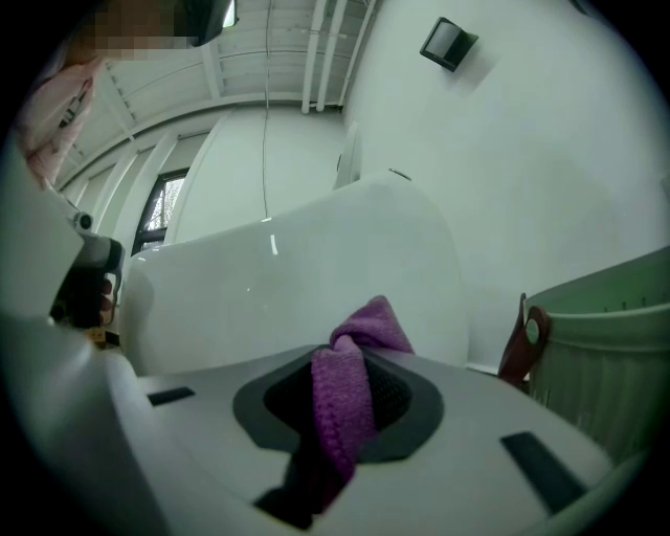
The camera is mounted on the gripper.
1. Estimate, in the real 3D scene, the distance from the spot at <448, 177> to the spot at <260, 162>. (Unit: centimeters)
142.8
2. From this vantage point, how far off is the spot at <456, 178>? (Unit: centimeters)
39.5
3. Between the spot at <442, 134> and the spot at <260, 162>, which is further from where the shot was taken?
spot at <260, 162>
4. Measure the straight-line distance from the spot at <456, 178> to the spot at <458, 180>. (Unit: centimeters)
0.8
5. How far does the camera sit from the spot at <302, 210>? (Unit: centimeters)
15.1
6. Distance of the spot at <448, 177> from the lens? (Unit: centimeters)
42.7
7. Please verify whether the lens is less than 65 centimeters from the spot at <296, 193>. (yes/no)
no
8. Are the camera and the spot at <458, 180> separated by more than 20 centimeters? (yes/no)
yes
